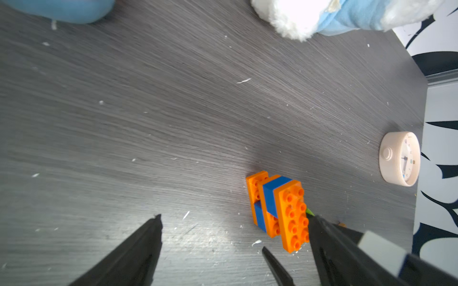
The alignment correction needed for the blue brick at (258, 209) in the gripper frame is 34mm right and 79mm down.
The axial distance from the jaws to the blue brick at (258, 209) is 82mm.
